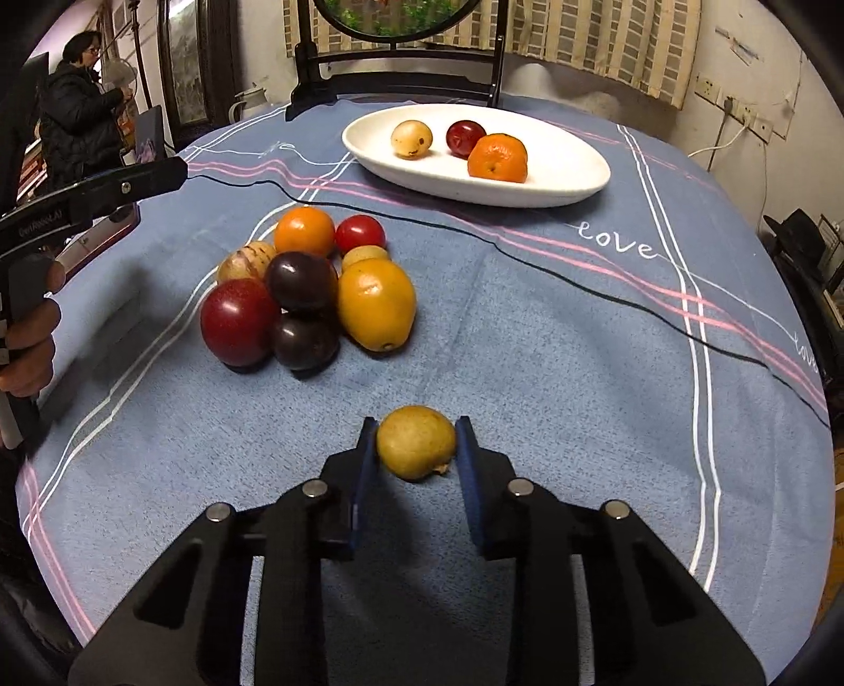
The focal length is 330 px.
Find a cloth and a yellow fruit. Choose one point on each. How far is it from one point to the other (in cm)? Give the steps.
Cloth: pixel (554, 338), depth ≈ 15.2 cm
Yellow fruit: pixel (415, 442), depth ≈ 10.7 cm
Gap across the image ≈ 7.8 cm
Depth gap = 15.2 - 10.7 = 4.5 cm
Distance = sqrt(gap across the image^2 + depth gap^2) = sqrt(7.8^2 + 4.5^2) = 9.0 cm
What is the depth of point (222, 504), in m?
0.066
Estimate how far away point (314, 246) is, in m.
0.175
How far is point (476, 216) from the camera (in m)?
0.222
